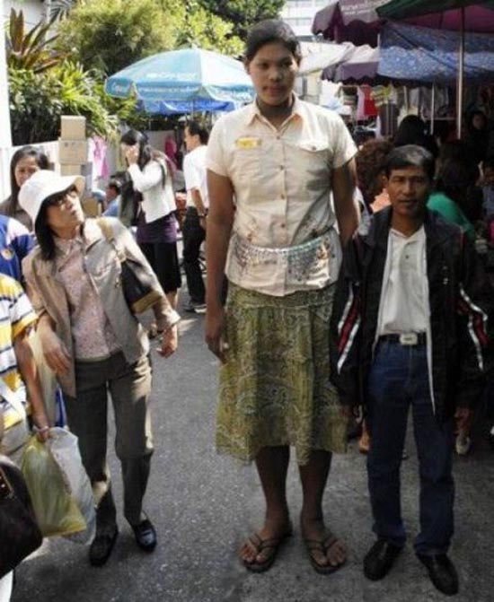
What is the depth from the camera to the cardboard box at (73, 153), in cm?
740.6
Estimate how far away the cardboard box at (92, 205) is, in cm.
540.6
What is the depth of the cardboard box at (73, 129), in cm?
735.5
